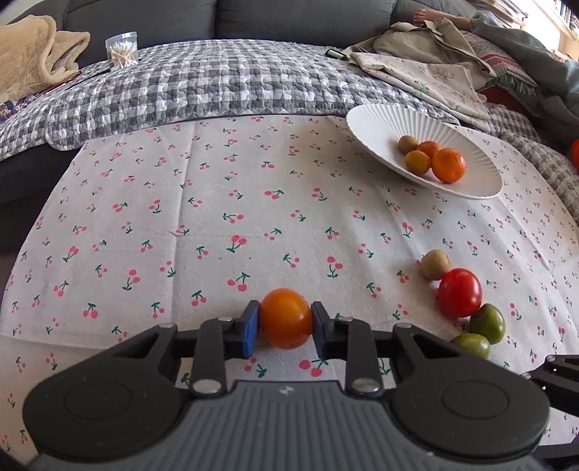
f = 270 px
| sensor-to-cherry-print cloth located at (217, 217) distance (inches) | 8.9 |
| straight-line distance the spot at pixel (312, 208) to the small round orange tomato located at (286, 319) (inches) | 5.2 |
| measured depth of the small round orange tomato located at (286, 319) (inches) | 5.1 |
